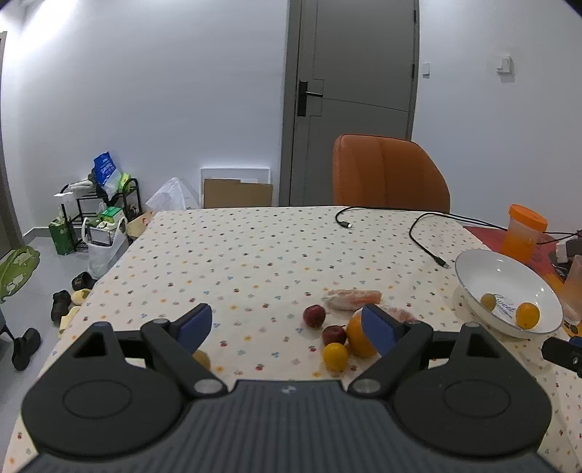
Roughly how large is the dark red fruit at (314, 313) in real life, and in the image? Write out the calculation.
True span: about 2.5 cm
Edge pixels: (314, 305), (314, 328)
Span in pixels = 328 - 305 = 23 px
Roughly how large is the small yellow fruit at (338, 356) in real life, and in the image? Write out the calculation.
True span: about 2.3 cm
Edge pixels: (323, 360), (348, 354)
Span in pixels = sqrt((348 - 323)^2 + (360 - 354)^2) = 26 px
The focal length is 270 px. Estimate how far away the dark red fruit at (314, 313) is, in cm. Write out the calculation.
Distance = focal length * true span / span in pixels = 270 * 2.5 / 23 = 29.3 cm
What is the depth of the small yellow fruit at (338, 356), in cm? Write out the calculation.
Distance = focal length * true span / span in pixels = 270 * 2.3 / 26 = 23.9 cm
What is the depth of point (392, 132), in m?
1.67
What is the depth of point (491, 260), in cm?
37.7
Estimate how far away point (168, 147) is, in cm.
160.2
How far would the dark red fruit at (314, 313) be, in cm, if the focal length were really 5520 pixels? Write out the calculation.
Distance = focal length * true span / span in pixels = 5520 * 2.5 / 23 = 600.0 cm
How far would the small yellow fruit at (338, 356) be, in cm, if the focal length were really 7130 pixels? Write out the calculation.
Distance = focal length * true span / span in pixels = 7130 * 2.3 / 26 = 630.7 cm
